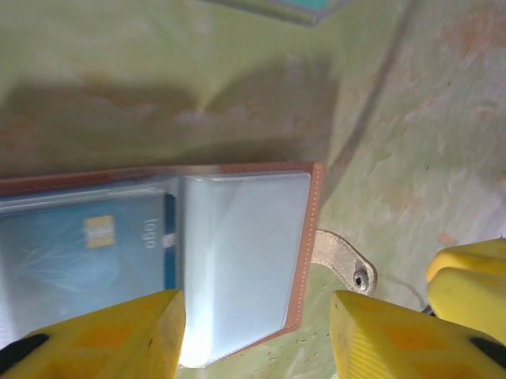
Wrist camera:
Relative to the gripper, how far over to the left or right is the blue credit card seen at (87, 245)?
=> 5.6 cm left.
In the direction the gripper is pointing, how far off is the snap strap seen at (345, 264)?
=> ~5.6 cm.
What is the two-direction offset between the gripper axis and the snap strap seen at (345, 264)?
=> 4.7 cm right / 4.2 cm down.
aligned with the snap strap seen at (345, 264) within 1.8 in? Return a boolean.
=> False
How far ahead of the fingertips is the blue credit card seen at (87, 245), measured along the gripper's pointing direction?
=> ~1.1 cm.
